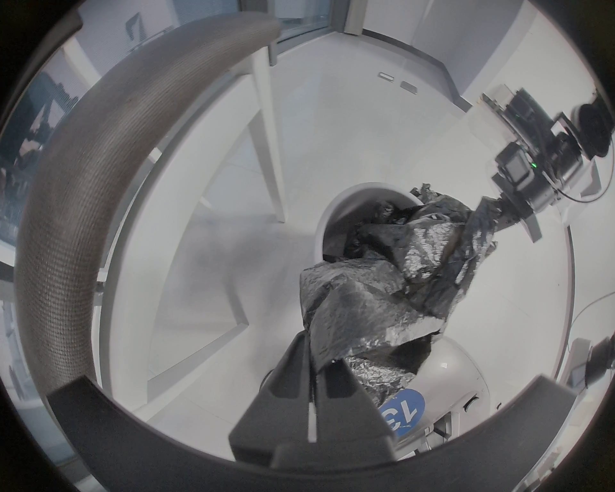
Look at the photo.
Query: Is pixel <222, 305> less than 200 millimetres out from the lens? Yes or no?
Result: No.
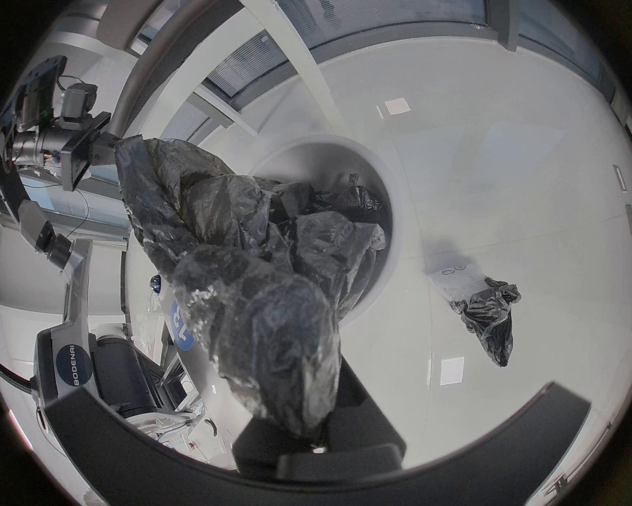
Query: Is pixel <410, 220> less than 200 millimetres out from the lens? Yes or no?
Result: No.
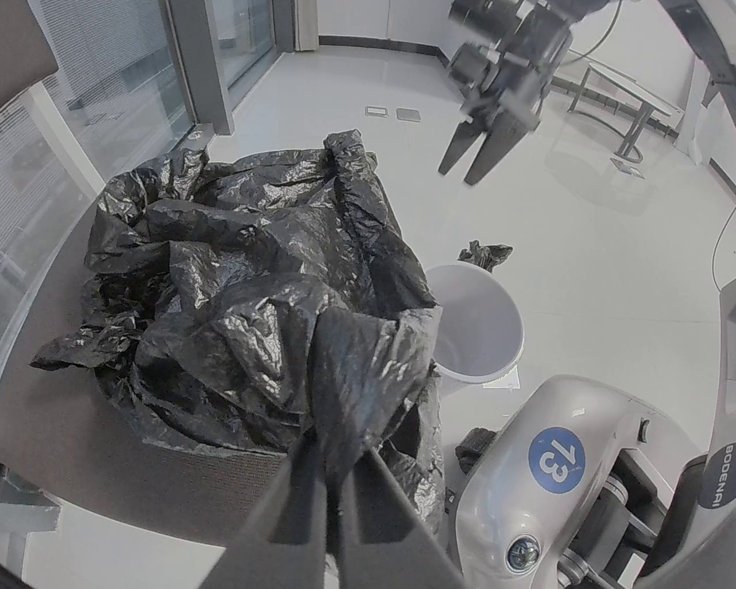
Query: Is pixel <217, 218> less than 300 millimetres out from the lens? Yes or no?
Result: Yes.
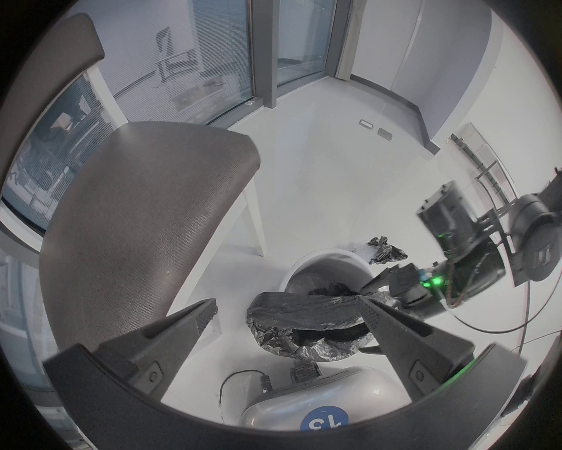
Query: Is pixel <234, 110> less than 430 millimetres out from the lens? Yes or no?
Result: No.
